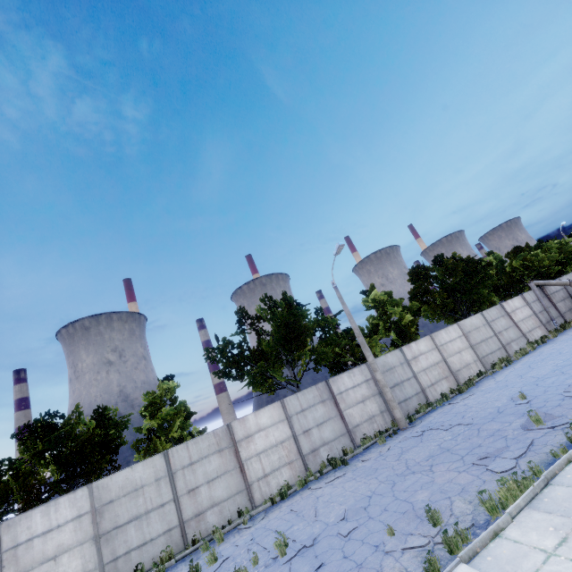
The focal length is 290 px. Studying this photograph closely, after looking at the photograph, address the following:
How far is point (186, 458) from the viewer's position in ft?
41.8

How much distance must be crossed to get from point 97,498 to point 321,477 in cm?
927

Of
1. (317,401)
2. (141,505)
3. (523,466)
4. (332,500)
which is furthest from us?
(317,401)

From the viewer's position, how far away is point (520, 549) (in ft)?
16.8

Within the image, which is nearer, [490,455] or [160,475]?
[490,455]

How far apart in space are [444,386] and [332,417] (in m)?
8.24

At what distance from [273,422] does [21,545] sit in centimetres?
1017

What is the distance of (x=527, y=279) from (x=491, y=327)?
16411 millimetres

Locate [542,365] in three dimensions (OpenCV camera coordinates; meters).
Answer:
(14.07, 4.38, 15.66)

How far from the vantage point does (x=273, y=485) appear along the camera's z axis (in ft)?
43.8

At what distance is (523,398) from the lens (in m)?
12.0

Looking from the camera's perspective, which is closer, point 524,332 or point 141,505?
point 141,505

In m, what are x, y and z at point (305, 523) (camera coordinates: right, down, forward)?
(0.63, 7.82, 9.43)

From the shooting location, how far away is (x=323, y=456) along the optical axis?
14523 mm

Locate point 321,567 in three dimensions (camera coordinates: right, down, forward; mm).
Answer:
(856, 6818, 6938)

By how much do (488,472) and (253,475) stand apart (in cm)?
966

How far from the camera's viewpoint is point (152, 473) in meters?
12.2

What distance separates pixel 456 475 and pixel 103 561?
42.6 ft

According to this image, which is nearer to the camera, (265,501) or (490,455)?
(490,455)

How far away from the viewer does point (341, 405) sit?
15.9 metres

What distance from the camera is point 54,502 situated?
11070 mm

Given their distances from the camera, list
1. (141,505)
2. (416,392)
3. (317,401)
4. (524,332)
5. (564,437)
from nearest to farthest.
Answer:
(564,437) < (141,505) < (317,401) < (416,392) < (524,332)

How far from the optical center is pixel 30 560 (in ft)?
33.7
